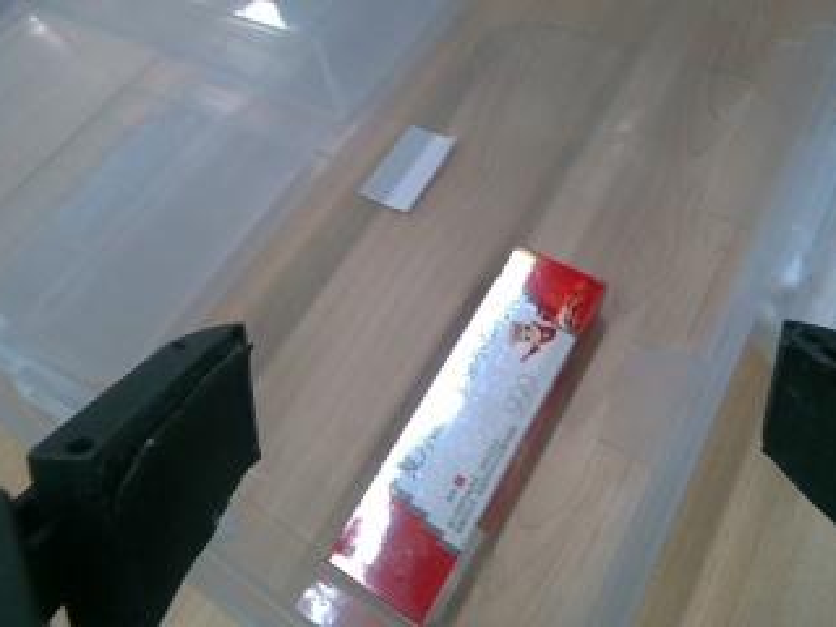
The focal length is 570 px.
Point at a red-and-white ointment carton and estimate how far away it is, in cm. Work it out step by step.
Position in the image: (429, 508)
Endpoints: (378, 595), (576, 269)
Span in the image = √((576 - 378)² + (595 - 269)²) = 381 px
Real span ≈ 14.1 cm
Depth = focal length · real span / span in the image = 570 · 14.1 / 381 = 21.1 cm
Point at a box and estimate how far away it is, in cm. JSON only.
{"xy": [139, 142], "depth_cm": 33.4}
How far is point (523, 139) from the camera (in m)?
0.300
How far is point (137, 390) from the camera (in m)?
0.072
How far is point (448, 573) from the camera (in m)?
0.185
